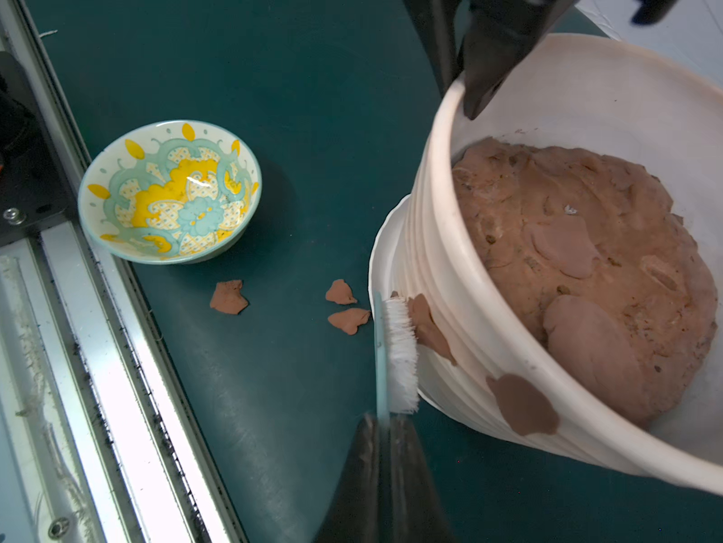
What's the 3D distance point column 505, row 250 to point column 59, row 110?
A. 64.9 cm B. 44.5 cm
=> B. 44.5 cm
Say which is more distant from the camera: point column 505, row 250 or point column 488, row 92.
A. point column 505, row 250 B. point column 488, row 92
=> A. point column 505, row 250
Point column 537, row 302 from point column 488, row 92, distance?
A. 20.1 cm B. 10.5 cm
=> B. 10.5 cm
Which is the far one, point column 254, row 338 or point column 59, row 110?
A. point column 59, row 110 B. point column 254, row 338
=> A. point column 59, row 110
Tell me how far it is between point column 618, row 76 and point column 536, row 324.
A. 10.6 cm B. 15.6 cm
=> B. 15.6 cm
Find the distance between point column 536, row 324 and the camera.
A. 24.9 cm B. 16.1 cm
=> B. 16.1 cm
